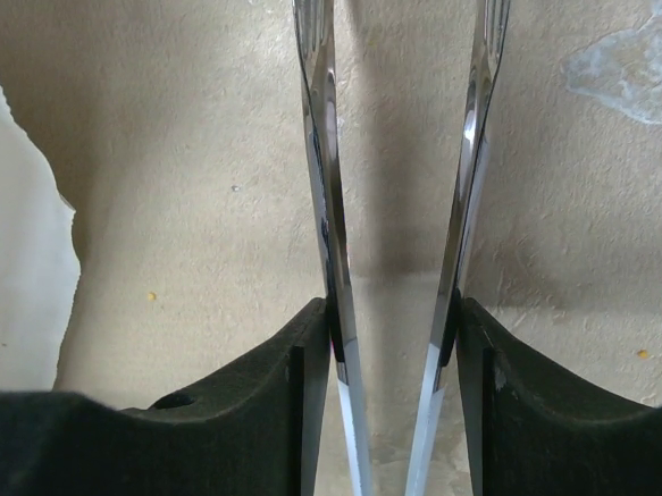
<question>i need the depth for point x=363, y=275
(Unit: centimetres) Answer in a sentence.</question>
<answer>The z-distance from the camera to point x=363, y=275 is 16.0 cm.</answer>
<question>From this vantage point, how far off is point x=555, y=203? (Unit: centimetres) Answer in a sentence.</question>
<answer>Seen from the camera, point x=555, y=203 lies at a depth of 12.6 cm.</answer>
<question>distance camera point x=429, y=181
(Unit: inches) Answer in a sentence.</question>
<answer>In this image, the depth of point x=429, y=181 is roughly 5.4 in.</answer>
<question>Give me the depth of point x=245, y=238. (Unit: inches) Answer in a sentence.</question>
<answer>The distance between the lens and point x=245, y=238 is 6.7 in.</answer>
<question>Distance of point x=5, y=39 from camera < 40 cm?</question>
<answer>yes</answer>
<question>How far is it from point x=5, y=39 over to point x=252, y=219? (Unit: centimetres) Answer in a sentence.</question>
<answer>As the crow flies, point x=5, y=39 to point x=252, y=219 is 9.2 cm.</answer>
